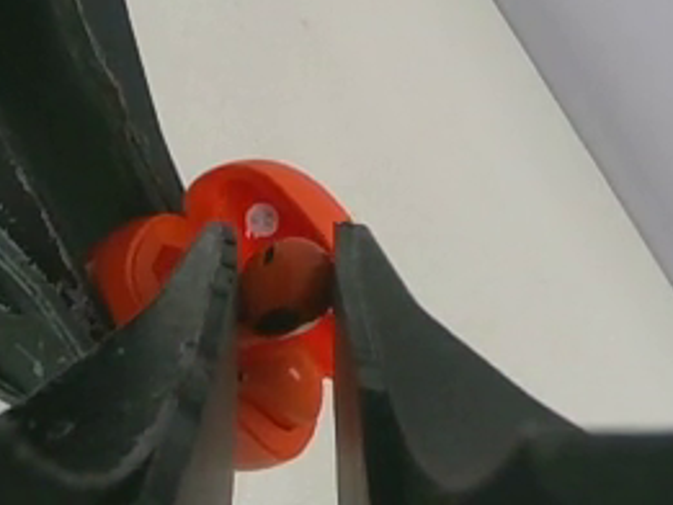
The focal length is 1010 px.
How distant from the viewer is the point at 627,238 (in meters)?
0.682

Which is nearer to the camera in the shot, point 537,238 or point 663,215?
point 537,238

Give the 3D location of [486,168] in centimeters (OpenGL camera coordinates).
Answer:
(9.2, 5.2, -62.1)

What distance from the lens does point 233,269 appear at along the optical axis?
125 mm

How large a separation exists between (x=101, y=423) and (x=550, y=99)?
644mm

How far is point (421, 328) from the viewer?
0.342 feet

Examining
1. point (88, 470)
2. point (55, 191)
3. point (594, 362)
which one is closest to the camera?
point (88, 470)

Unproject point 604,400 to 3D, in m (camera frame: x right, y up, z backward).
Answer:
(0.156, -0.085, -0.608)

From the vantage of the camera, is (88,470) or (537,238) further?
(537,238)

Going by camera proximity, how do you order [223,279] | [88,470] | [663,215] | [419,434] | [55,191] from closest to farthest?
[88,470] → [419,434] → [223,279] → [55,191] → [663,215]

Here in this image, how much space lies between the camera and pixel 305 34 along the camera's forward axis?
1.872 feet

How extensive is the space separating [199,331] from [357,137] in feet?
1.540

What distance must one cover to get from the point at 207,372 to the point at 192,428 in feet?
0.042

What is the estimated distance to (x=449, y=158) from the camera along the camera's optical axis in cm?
60.5

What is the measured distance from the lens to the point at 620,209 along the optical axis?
2.255 feet

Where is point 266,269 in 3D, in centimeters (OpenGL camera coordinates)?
(-1.1, -0.2, -15.8)

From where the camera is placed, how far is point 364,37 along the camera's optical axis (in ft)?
1.968

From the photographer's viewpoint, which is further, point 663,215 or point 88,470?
point 663,215

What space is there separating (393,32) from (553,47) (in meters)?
0.146

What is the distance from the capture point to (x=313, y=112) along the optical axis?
553 millimetres

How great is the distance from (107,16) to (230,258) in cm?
5.4

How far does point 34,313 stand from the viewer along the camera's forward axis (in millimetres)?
155

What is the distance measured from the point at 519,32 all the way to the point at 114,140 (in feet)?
1.942
